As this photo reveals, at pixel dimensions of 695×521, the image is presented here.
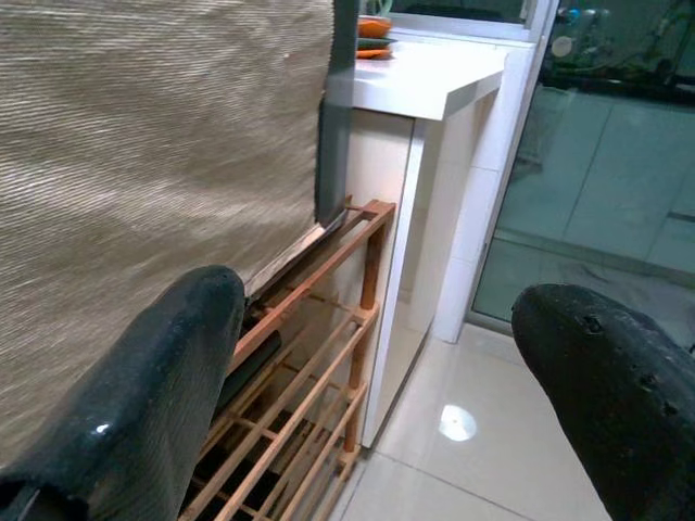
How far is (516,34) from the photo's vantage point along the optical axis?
88.8cm

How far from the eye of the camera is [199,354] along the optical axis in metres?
0.075

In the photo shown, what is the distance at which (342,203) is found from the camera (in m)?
0.522

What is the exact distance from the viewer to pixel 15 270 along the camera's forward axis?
0.195 meters

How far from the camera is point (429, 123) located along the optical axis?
572 millimetres

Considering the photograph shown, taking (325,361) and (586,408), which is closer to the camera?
(586,408)

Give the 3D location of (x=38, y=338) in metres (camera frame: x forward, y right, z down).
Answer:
(0.213, -0.152, 0.044)

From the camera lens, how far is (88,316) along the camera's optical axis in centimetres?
23.1

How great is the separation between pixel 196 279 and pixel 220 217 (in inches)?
8.90

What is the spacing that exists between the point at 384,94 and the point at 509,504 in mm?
820

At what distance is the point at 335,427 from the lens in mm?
769

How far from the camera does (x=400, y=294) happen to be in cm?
72.8

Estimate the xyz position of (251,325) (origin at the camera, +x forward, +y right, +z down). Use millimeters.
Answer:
(398, -86, 69)

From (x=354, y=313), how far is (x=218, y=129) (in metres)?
0.453

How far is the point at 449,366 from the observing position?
1.107 meters

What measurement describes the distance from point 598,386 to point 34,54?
0.734ft

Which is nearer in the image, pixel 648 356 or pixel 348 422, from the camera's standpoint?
pixel 648 356

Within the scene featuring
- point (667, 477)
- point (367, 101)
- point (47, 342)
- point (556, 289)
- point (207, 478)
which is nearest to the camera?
point (667, 477)

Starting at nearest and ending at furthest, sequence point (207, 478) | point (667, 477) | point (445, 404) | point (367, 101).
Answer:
point (667, 477)
point (207, 478)
point (367, 101)
point (445, 404)

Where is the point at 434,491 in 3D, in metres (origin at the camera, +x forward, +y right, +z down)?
(0.871, 0.181, 0.490)

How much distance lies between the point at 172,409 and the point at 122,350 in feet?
0.038

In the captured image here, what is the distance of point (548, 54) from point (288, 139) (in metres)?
0.923

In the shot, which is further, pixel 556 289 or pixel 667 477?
pixel 556 289
